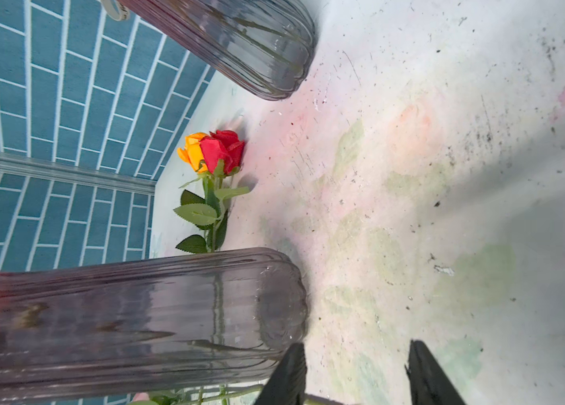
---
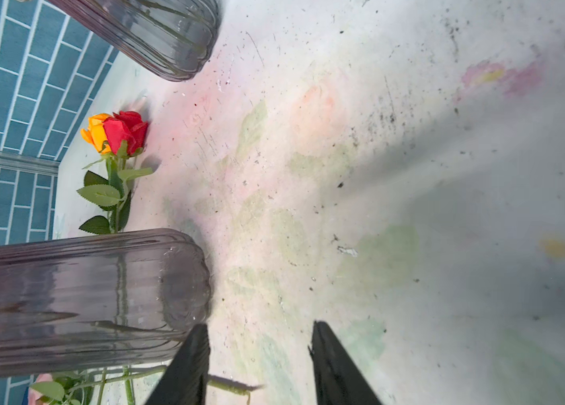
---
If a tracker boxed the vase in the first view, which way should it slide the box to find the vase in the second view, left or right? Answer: left
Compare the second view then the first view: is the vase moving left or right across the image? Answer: right
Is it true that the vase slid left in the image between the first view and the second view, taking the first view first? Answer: yes
